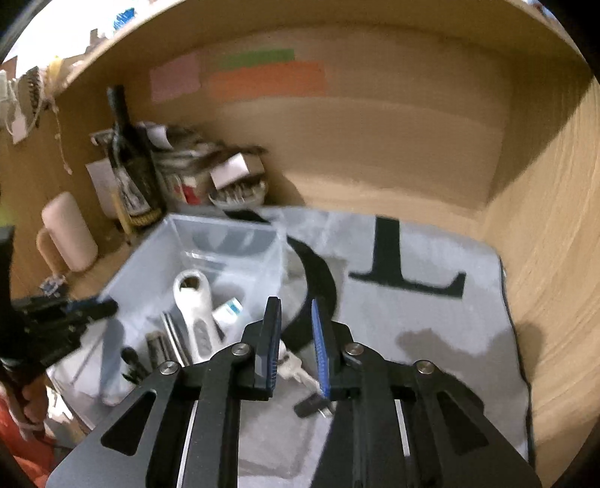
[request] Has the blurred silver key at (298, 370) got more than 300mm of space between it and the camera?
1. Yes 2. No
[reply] 2
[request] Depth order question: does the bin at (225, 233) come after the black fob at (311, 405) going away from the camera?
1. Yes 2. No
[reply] 1
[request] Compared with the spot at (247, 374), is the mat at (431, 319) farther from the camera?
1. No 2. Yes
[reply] 2
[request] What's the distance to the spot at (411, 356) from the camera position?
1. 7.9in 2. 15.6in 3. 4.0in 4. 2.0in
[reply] 1
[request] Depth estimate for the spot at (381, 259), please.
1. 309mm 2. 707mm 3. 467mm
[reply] 1
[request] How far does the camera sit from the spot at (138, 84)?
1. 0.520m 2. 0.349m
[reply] 2
